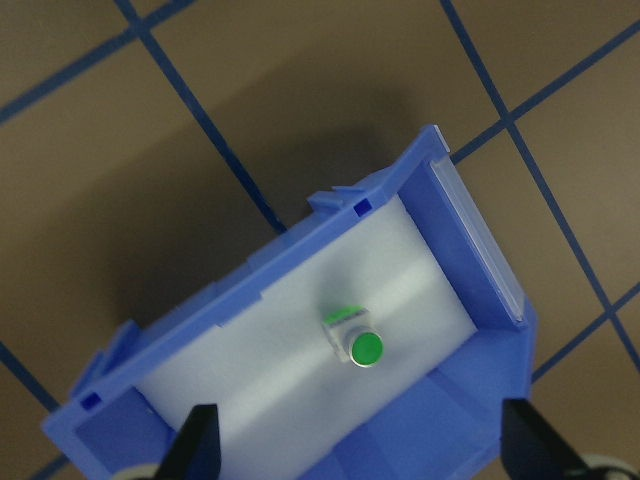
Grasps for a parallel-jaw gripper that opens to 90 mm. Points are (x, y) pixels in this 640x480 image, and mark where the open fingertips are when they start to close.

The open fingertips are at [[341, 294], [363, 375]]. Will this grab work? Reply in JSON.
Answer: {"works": true}

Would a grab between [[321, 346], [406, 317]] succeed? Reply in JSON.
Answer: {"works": false, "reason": "blocked"}

